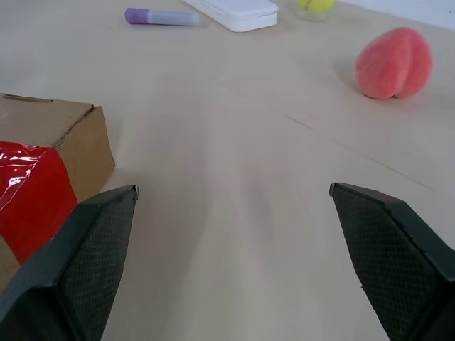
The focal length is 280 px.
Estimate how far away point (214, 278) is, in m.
0.154
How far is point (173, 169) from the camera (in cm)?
21.3
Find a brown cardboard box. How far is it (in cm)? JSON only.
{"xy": [70, 127], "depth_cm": 15.9}
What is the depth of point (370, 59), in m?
0.282
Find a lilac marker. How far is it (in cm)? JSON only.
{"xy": [135, 15], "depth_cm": 41.3}
